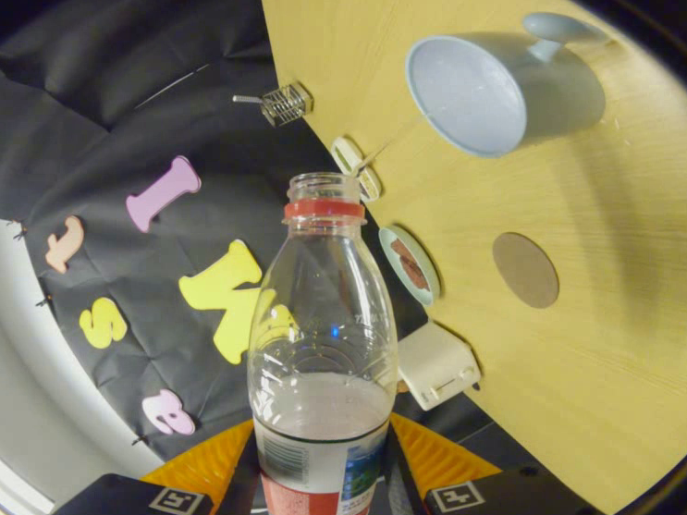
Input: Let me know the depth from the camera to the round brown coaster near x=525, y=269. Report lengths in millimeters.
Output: Estimated at 338 mm.
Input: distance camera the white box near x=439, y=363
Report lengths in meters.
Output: Roughly 0.542 m.
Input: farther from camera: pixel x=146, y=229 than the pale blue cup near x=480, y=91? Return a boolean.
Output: True
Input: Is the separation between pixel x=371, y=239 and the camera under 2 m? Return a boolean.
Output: True
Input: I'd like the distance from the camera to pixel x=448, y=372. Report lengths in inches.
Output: About 21.2 in from the camera.
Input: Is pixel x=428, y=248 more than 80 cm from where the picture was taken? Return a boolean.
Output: False
